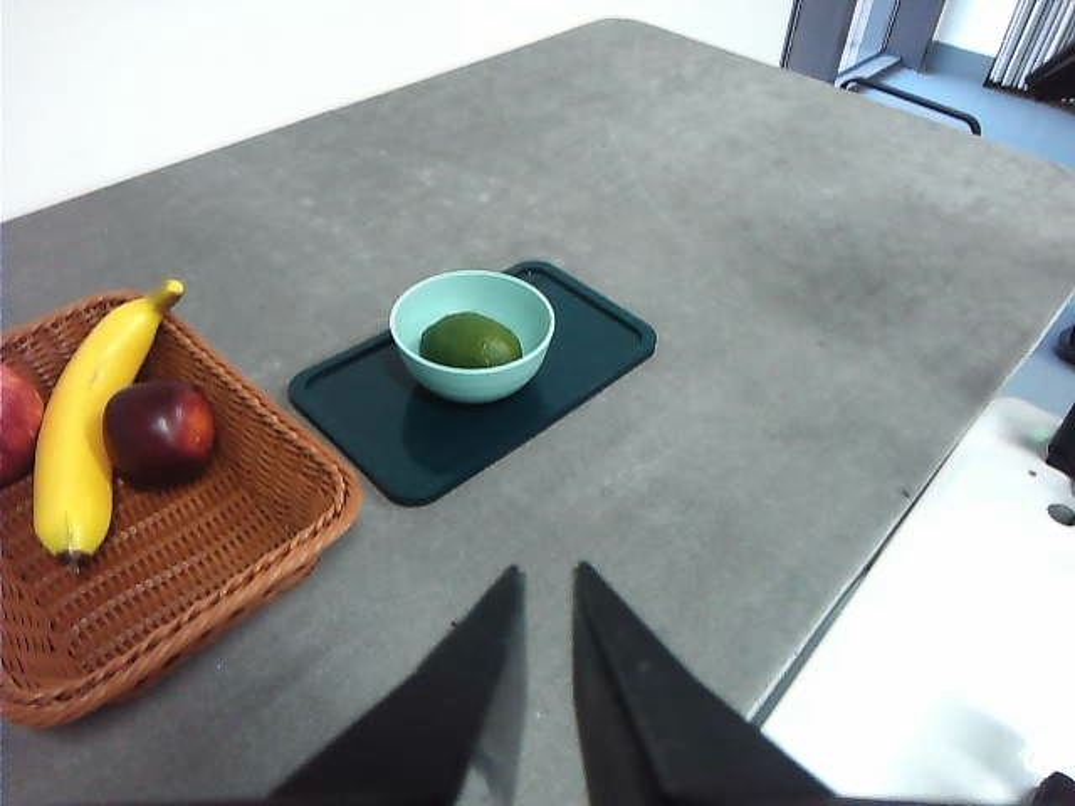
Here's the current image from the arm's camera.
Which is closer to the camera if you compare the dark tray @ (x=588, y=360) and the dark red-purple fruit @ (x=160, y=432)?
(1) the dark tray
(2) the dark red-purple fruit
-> 2
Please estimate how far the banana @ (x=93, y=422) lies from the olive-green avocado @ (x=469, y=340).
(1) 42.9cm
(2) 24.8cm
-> 2
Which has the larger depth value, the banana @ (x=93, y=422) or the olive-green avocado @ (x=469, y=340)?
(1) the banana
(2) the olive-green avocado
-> 2
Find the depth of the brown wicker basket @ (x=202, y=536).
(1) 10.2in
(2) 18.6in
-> 2
